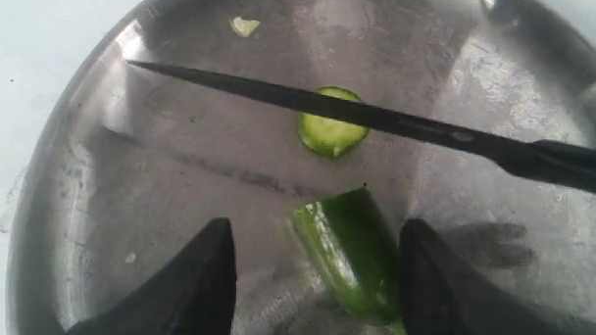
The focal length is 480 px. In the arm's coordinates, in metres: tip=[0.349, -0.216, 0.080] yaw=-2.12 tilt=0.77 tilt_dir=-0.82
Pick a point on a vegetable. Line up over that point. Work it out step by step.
Vegetable: pixel (353, 250)
Going straight down, the gripper lands at: (277, 272)
Offset right in the image ≈ 0.019 m
Offset up in the image ≈ 0.005 m
Image right, in the arm's axes = (cos(yaw), sin(yaw)) = (cos(-2.12), sin(-2.12)) = (-0.522, -0.853)
Image up, in the arm's axes = (-sin(yaw), cos(yaw)) = (0.853, -0.522)
Move = offset right × image right + offset up × image up = 0.019 × (-0.522, -0.853) + 0.005 × (0.853, -0.522) = (-0.006, -0.019) m
Goal = tip + move = (0.349, -0.216) + (-0.006, -0.019) = (0.343, -0.235) m
Length of the move = √((-0.006)² + (-0.019)²) = 0.01992 m
Lined up before moving (within 0.02 m)? 0.01992 < 0.02, so yes
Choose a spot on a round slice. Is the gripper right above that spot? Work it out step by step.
Round slice: pixel (331, 123)
Going straight down, the gripper lands at: (277, 272)
Offset right in the image ≈ 0.017 m
Offset up in the image ≈ 0.054 m
Image right, in the arm's axes = (cos(yaw), sin(yaw)) = (cos(-2.12), sin(-2.12)) = (-0.522, -0.853)
Image up, in the arm's axes = (-sin(yaw), cos(yaw)) = (0.853, -0.522)
Move = offset right × image right + offset up × image up = 0.017 × (-0.522, -0.853) + 0.054 × (0.853, -0.522) = (0.037, -0.043) m
Goal = tip + move = (0.349, -0.216) + (0.037, -0.043) = (0.386, -0.259) m
Length of the move = √(0.037² + (-0.043)²) = 0.057 m
Lined up (within 0.02 m)? 0.057 ≥ 0.02, so no
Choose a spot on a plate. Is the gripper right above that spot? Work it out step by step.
Plate: pixel (98, 167)
Going straight down, the gripper lands at: (277, 272)
Offset right in the image ≈ -0.063 m
Offset up in the image ≈ 0.034 m
Image right, in the arm's axes = (cos(yaw), sin(yaw)) = (cos(-2.12), sin(-2.12)) = (-0.522, -0.853)
Image up, in the arm's axes = (-sin(yaw), cos(yaw)) = (0.853, -0.522)
Move = offset right × image right + offset up × image up = -0.063 × (-0.522, -0.853) + 0.034 × (0.853, -0.522) = (0.062, 0.036) m
Goal = tip + move = (0.349, -0.216) + (0.062, 0.036) = (0.411, -0.180) m
Length of the move = √(0.062² + 0.036²) = 0.072 m
Lined up (within 0.02 m)? 0.072 ≥ 0.02, so no
